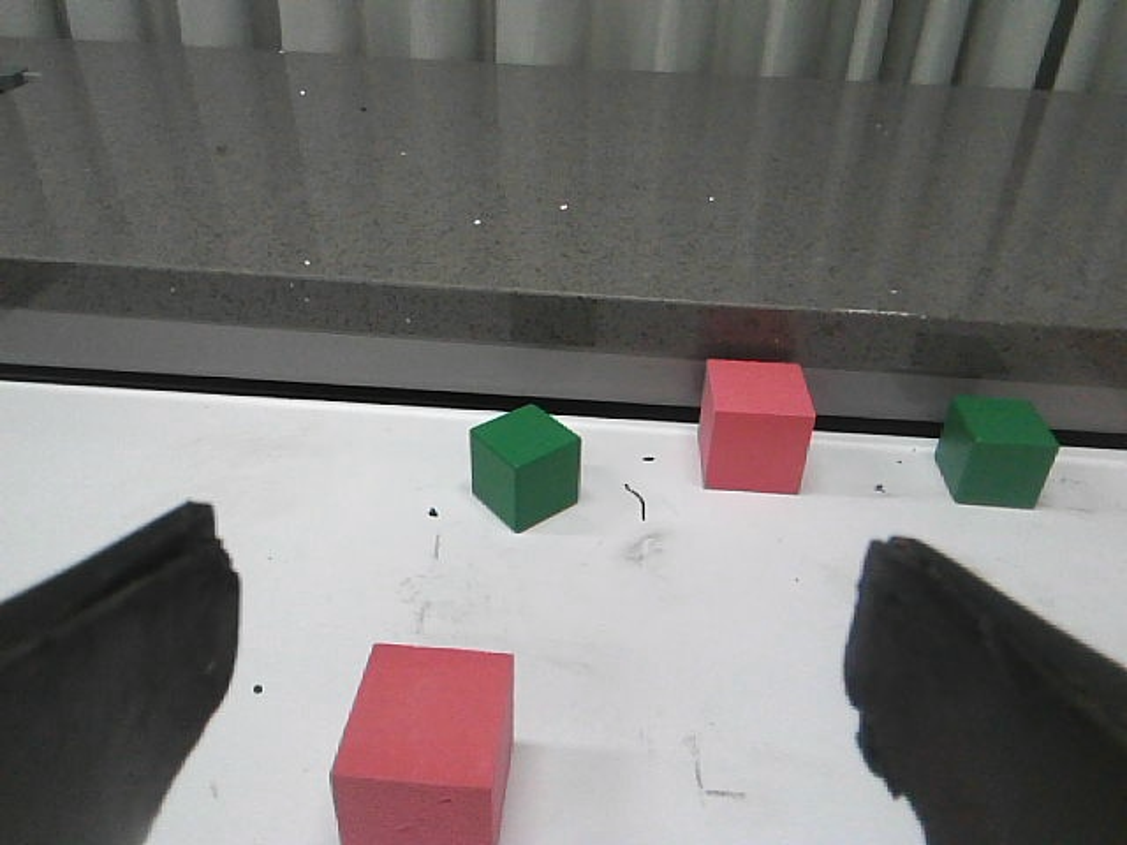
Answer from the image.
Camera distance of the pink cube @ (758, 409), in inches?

About 20.1 inches.

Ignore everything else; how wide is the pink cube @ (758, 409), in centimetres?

roughly 6.4 centimetres

